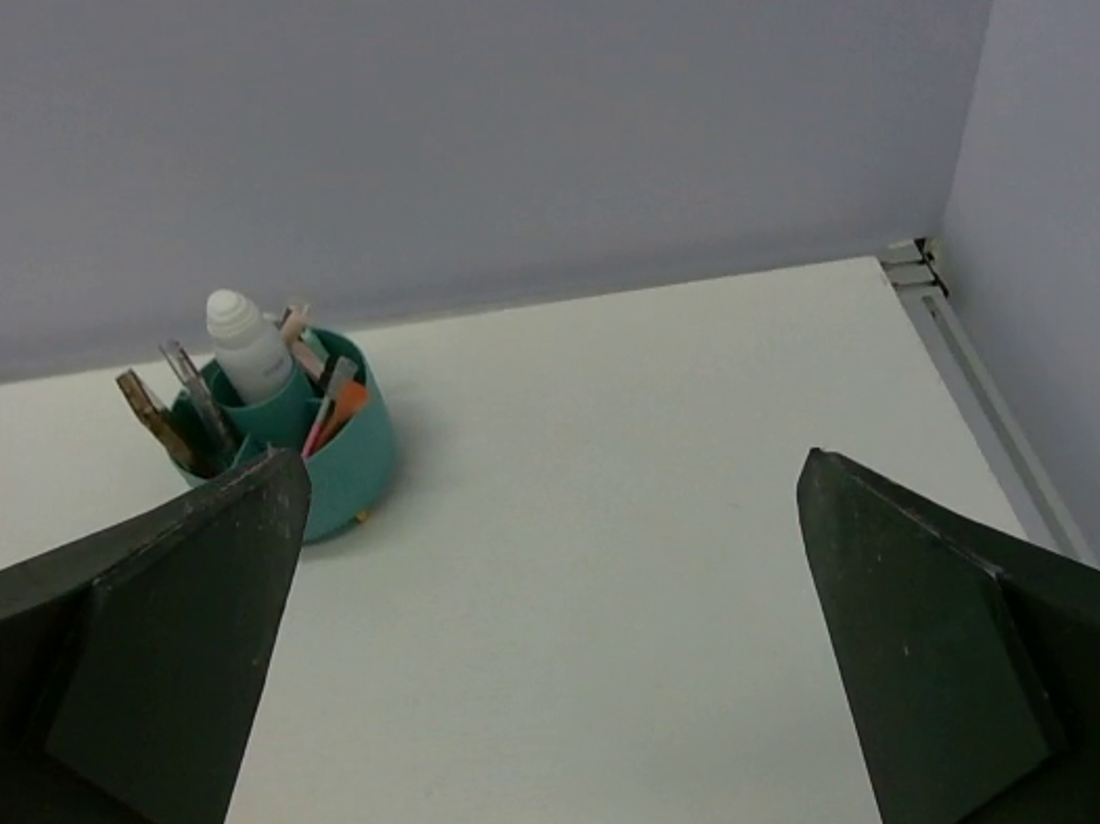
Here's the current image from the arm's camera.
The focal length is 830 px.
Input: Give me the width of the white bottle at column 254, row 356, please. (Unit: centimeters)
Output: About 4.3 cm.
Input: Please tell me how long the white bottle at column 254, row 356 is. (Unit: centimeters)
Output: 7.8 cm or so.
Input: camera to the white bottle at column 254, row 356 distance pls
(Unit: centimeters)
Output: I'd say 53.8 cm.
